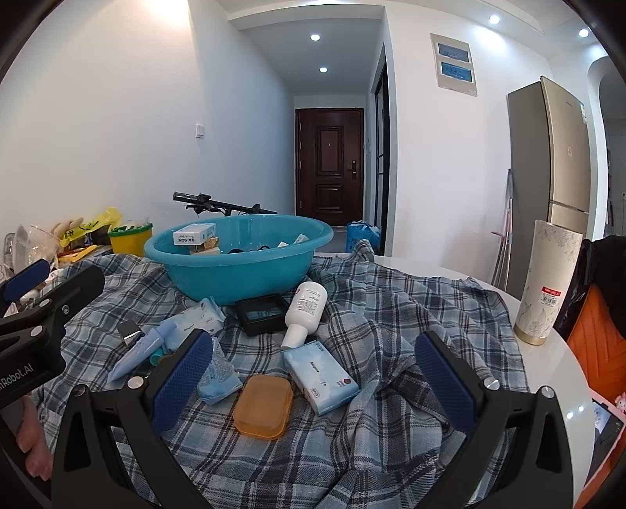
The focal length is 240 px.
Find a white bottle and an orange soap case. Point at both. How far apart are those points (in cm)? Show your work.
White bottle: pixel (307, 309), depth ≈ 26.5 cm
Orange soap case: pixel (263, 410), depth ≈ 16.2 cm
Difference across the image ≈ 7.2 cm
Depth difference = 26.5 - 16.2 = 10.3 cm
Total distance = sqrt(difference across the image^2 + depth difference^2) = sqrt(7.2^2 + 10.3^2) = 12.6 cm
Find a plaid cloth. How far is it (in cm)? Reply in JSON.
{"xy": [391, 313], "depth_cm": 30.8}
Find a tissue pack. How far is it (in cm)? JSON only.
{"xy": [320, 376], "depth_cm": 19.3}
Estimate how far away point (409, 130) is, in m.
1.31
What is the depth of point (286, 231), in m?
0.54
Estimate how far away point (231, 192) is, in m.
1.85
